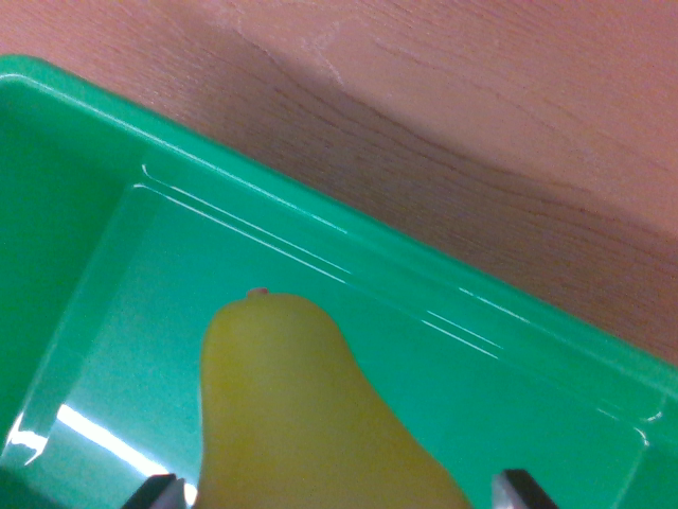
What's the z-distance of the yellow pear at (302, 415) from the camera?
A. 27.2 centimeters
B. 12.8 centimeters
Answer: B. 12.8 centimeters
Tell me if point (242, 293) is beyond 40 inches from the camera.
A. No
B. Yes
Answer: A. No
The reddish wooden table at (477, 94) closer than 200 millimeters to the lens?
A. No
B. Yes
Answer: A. No
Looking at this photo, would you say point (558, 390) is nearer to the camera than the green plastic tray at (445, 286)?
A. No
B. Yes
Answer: A. No
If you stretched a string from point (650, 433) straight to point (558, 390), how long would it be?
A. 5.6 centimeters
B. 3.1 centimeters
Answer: A. 5.6 centimeters
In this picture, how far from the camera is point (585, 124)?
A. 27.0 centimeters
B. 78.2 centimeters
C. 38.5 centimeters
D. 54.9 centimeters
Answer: C. 38.5 centimeters
